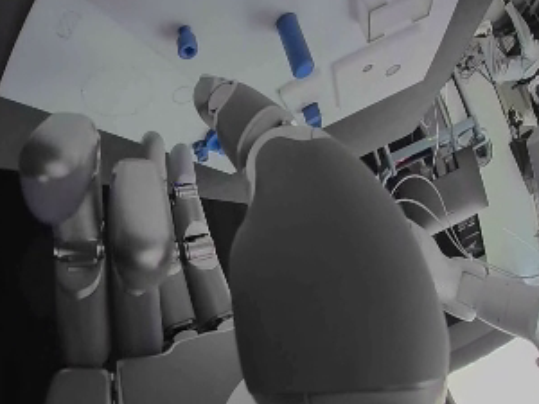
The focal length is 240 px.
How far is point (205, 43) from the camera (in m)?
0.160
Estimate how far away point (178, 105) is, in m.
0.226
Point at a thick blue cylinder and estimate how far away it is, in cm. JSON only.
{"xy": [299, 54], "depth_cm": 14.4}
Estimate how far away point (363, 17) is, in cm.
16.7
